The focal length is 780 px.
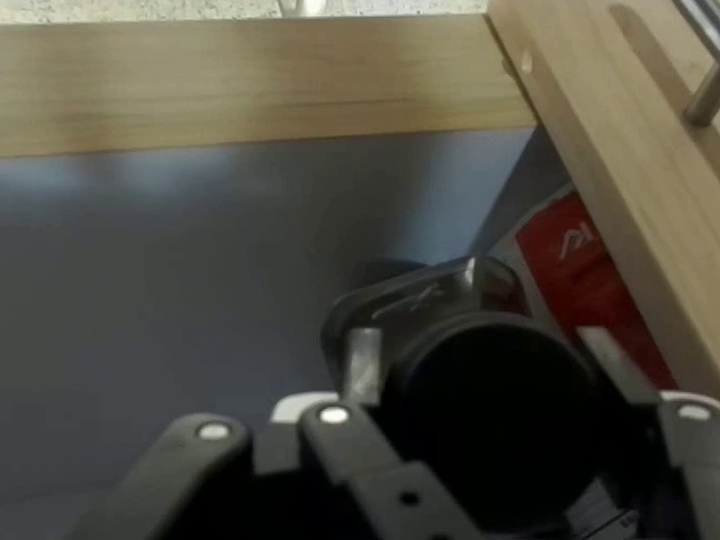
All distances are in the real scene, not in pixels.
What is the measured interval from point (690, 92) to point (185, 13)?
0.570 m

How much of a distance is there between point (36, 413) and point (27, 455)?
4.7cm

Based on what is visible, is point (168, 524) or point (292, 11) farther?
point (292, 11)

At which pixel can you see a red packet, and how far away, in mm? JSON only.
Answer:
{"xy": [578, 272], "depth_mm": 300}

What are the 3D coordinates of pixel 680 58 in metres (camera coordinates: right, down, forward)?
(0.117, -0.077, 0.292)

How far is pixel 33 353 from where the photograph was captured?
12.64 inches

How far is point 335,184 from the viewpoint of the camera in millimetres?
286

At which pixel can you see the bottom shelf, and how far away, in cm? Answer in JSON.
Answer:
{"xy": [81, 303], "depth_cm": 30.3}

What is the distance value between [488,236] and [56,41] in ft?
0.609

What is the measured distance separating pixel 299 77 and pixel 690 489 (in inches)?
8.50

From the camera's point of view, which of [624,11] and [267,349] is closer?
[624,11]

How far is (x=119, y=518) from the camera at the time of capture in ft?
0.320

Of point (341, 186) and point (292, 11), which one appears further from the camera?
point (292, 11)

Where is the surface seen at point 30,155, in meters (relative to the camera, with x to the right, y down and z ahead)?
(-0.103, -0.036, 0.242)

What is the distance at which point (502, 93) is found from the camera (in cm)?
29.6

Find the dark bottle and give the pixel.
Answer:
(402, 308)

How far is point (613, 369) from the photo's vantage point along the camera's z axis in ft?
0.497

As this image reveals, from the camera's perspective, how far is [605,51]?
0.289m

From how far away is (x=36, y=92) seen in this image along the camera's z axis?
258 millimetres

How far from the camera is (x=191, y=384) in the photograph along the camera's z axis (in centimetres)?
37.4
